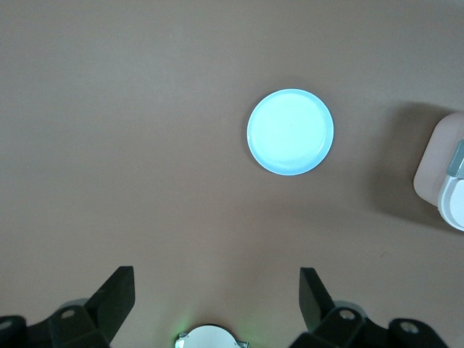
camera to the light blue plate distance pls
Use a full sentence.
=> The distance between the lens and the light blue plate is 61.6 cm.
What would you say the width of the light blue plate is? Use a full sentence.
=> The light blue plate has a width of 18.5 cm.
